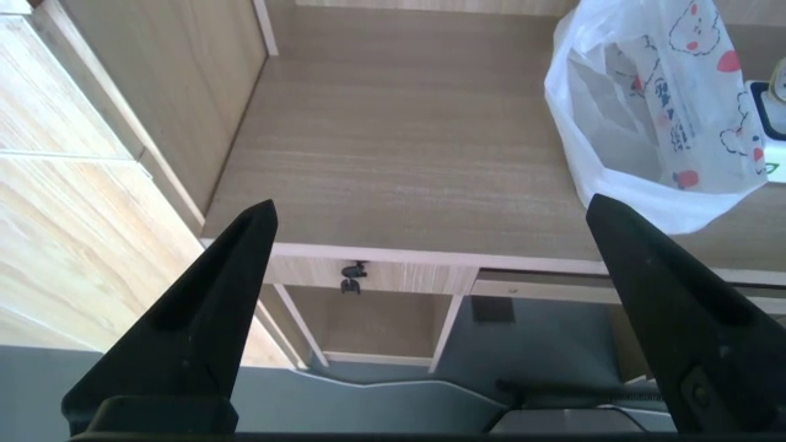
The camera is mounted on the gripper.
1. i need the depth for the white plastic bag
0.521 m
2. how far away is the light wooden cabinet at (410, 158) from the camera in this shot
0.497 m
